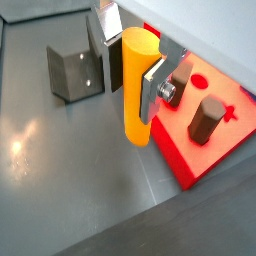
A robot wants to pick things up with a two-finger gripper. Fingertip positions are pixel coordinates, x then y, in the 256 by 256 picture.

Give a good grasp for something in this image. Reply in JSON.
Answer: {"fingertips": [[187, 111], [220, 137]]}

